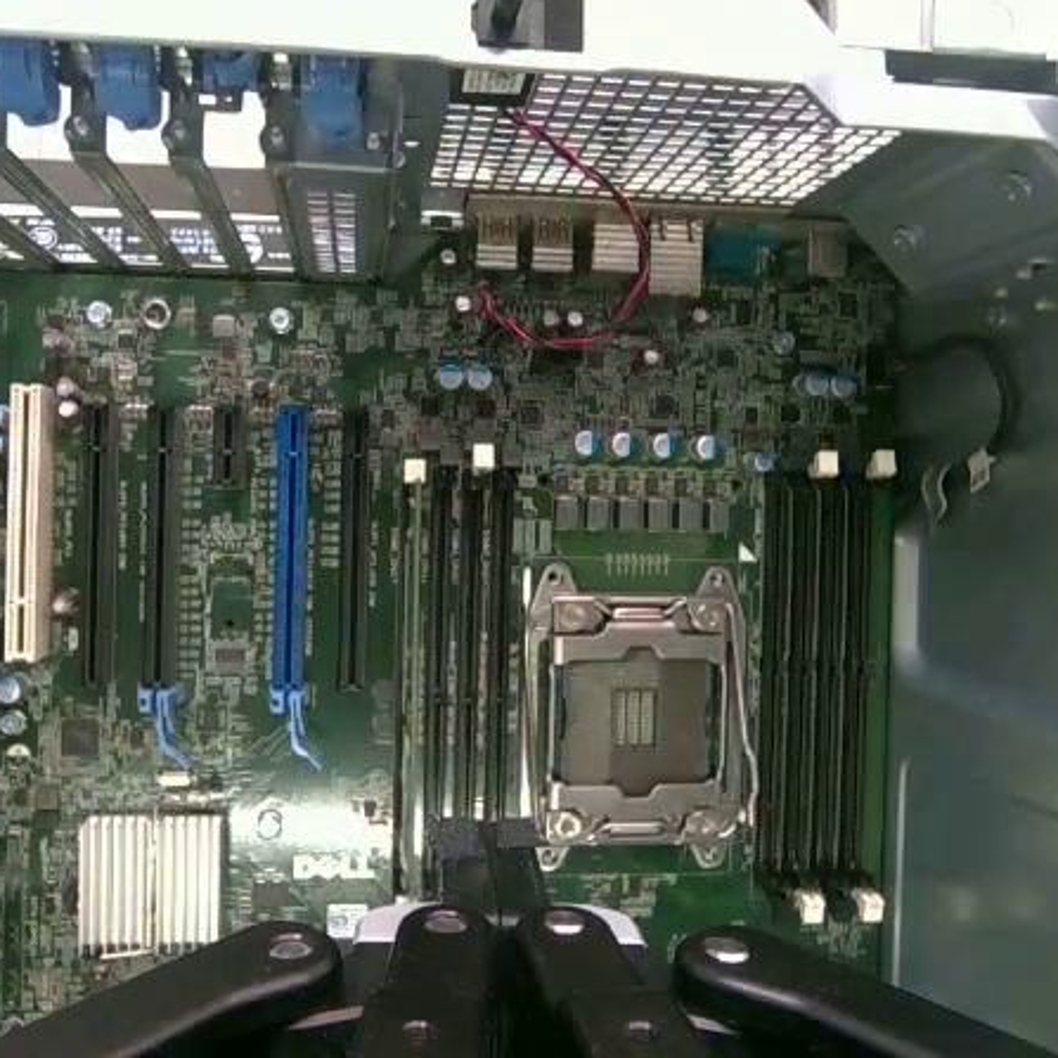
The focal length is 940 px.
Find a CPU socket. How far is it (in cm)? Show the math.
Location: (647, 760)
Edges: (636, 841), (643, 595)
Size in the image = sqrt((643 - 636)**2 + (841 - 595)**2) = 246 px
Actual size ~ 8.3 cm
Depth = focal length * actual size / size in the image = 940 * 8.3 / 246 = 31.7 cm
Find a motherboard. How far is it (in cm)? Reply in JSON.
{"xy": [311, 571], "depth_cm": 30.7}
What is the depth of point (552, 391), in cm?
31.5
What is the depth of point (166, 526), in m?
0.29
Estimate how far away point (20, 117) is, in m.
0.19
